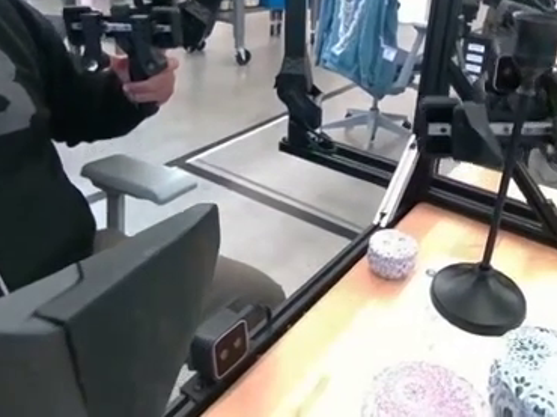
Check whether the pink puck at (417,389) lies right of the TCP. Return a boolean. true
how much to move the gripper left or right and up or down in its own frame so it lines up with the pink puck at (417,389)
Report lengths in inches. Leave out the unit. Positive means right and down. [0.9, 5.4]
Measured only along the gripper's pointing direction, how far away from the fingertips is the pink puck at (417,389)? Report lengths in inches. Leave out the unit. 3.2
